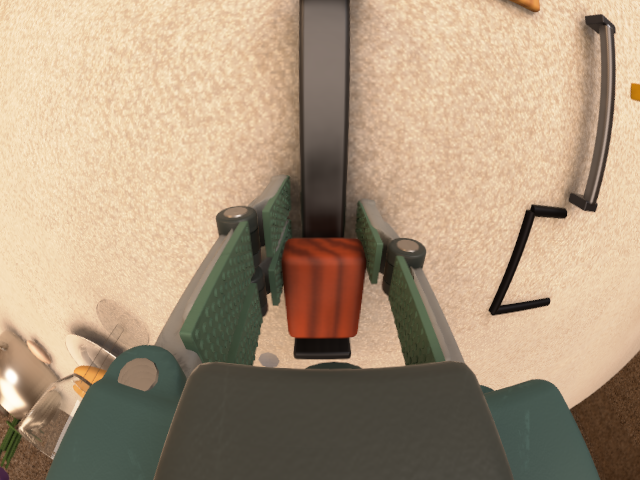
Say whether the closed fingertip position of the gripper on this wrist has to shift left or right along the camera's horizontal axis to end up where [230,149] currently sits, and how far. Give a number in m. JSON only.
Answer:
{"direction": "left", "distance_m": 0.066}

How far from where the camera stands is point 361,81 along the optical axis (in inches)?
5.79

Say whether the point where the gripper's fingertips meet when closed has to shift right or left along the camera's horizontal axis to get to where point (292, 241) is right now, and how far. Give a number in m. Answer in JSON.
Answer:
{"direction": "left", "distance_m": 0.019}

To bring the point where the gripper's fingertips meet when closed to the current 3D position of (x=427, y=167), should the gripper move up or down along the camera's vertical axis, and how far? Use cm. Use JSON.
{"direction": "up", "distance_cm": 4.4}

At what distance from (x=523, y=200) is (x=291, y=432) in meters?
0.252

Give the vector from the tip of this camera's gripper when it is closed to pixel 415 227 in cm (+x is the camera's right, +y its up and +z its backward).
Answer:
(7.2, 0.2, -2.1)

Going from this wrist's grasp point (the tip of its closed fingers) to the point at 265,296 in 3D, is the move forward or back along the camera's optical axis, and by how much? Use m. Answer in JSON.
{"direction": "back", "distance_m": 0.034}

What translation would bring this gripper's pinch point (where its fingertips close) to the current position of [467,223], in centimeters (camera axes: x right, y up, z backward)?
(11.9, 0.6, -1.9)

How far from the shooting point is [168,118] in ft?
0.520

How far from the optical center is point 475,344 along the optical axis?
0.274 meters

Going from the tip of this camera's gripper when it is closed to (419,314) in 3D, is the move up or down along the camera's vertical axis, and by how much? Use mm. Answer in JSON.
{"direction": "down", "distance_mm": 34}

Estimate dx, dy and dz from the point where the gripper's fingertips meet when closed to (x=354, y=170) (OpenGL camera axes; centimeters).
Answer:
(2.1, 4.0, -0.1)

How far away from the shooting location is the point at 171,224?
20.0cm

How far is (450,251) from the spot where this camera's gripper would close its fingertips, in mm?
115

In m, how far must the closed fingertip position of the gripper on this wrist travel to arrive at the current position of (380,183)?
0.052

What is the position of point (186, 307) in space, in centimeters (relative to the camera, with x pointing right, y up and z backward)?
(-3.6, -1.8, -6.4)

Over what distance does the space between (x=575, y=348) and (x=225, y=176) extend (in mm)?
661

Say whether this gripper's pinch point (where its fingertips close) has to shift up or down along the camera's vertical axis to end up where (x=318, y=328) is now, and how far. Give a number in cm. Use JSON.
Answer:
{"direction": "down", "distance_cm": 6.8}

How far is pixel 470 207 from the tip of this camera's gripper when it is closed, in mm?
121

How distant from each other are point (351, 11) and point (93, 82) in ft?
0.692
